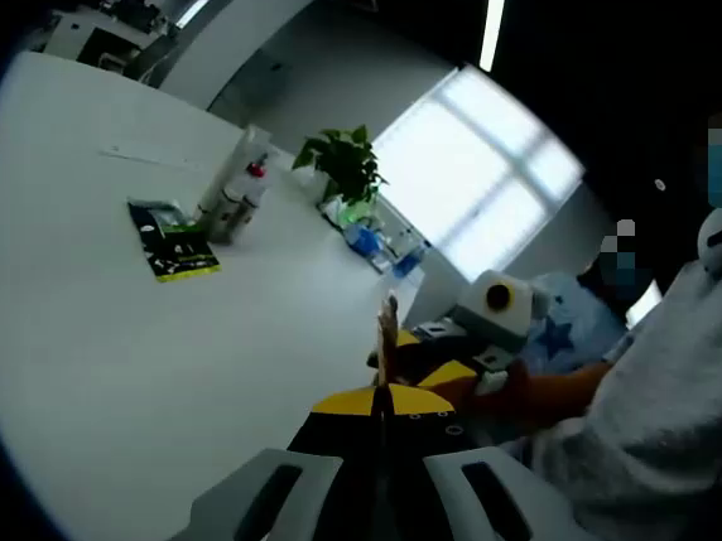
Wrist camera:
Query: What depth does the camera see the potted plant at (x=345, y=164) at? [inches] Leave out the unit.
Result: 40.7
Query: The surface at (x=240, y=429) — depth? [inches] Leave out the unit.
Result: 8.0
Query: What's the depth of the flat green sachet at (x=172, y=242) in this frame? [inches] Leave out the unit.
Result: 11.8
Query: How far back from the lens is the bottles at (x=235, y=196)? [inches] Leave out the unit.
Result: 14.0
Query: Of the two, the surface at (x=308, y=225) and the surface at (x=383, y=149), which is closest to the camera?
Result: surface at (x=308, y=225)
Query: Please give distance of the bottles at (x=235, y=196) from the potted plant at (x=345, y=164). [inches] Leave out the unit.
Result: 29.9
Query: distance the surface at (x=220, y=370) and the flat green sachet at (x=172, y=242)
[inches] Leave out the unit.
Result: 7.4
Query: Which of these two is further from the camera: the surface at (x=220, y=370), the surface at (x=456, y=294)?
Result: surface at (x=456, y=294)
